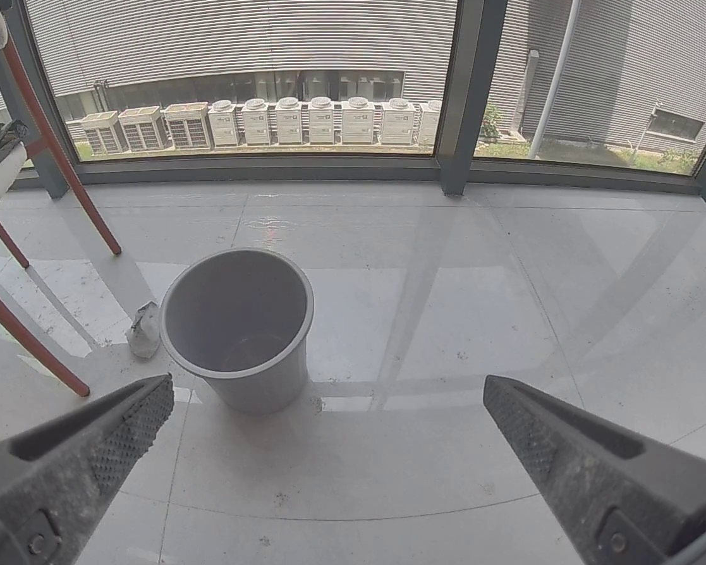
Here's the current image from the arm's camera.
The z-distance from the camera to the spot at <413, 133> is 102 centimetres.
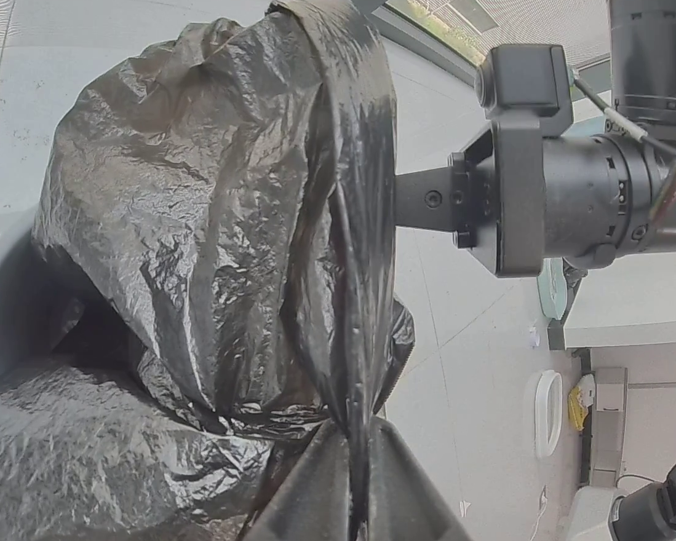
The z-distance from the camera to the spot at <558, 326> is 162 centimetres.
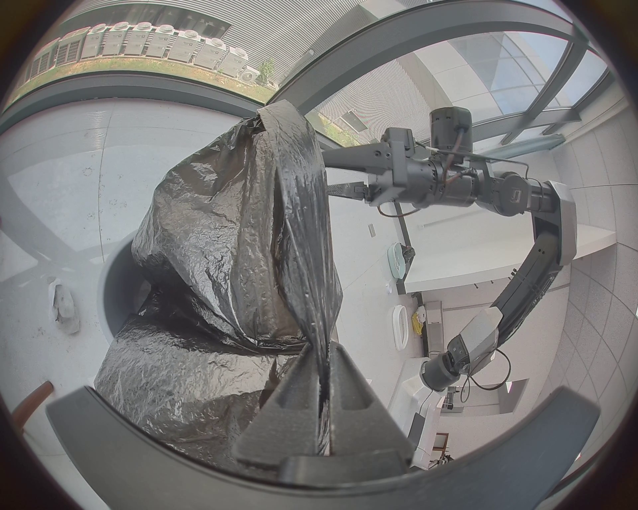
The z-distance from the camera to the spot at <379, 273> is 146 centimetres.
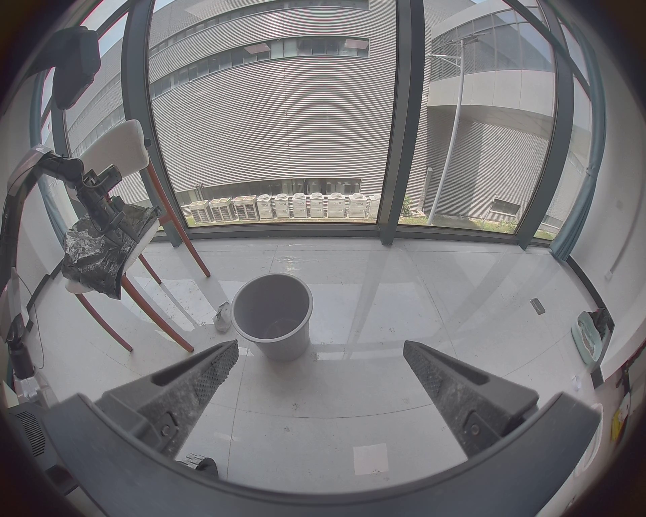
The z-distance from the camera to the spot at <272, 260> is 93 centimetres.
